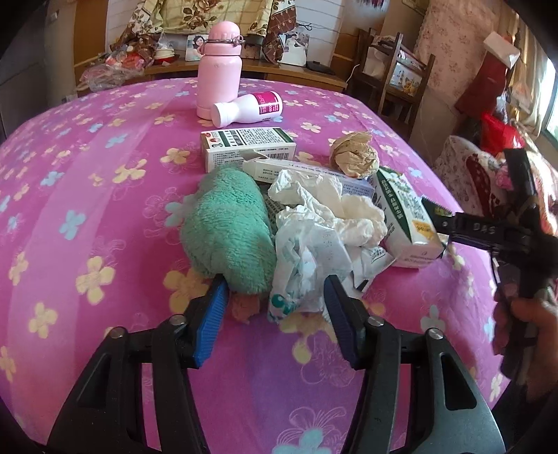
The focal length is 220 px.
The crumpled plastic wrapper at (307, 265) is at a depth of 11.9 centimeters.
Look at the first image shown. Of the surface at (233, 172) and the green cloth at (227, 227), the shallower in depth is the green cloth at (227, 227).
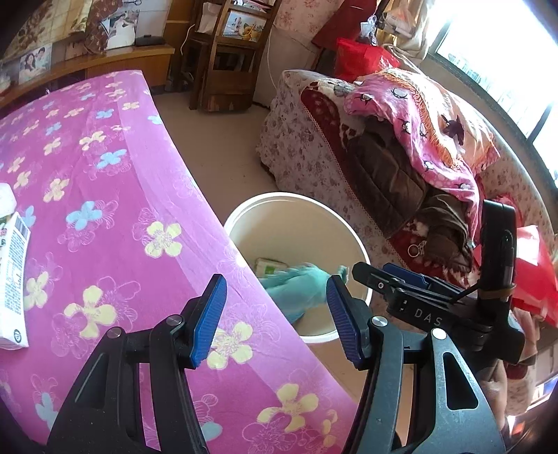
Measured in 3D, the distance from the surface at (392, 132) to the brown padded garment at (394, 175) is 11.4 centimeters.
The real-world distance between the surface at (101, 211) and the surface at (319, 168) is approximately 64.3 centimeters.
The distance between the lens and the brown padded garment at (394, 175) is 49.2 centimeters.
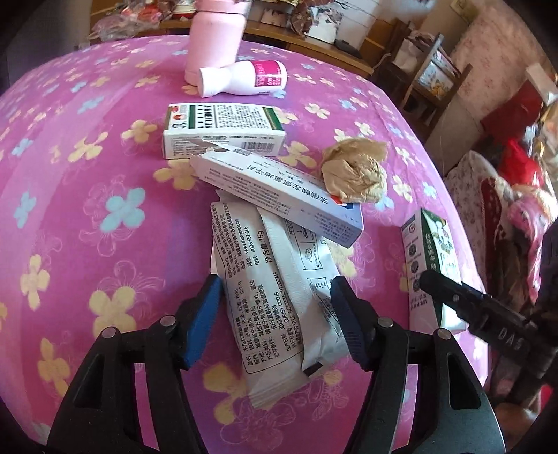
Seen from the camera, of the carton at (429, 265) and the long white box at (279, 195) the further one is the carton.
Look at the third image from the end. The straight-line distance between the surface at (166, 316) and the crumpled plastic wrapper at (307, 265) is 9.7 centimeters.
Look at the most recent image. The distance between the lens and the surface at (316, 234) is 14.6 centimeters.
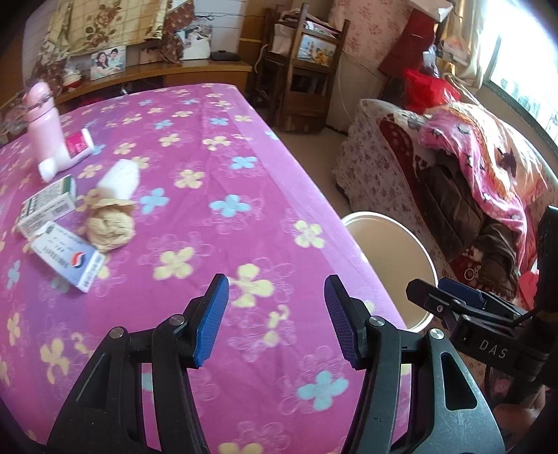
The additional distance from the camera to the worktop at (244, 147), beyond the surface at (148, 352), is 26.8 centimeters.
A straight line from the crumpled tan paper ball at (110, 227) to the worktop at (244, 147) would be 24.1 centimeters long.
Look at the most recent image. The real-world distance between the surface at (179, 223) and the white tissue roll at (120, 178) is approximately 8.8 centimeters.
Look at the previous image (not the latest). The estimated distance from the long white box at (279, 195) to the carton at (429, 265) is 13.8 centimeters.
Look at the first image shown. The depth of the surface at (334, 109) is 45.7 centimeters.
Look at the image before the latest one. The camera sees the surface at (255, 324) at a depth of 10.2 centimeters.
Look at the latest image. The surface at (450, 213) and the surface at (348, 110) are 122.1 centimeters apart.
